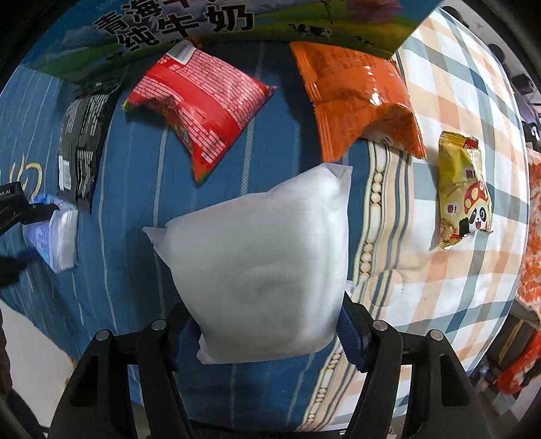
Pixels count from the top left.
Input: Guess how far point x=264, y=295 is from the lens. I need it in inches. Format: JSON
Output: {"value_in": 3.2}
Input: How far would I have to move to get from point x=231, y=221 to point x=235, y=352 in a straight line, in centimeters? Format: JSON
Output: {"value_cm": 6.9}
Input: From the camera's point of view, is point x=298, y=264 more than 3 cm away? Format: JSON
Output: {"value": true}
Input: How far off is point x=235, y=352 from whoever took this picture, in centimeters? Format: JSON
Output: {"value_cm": 9.3}
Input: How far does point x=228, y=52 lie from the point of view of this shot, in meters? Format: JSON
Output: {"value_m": 0.134}
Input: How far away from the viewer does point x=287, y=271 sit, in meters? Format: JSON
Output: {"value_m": 0.079}
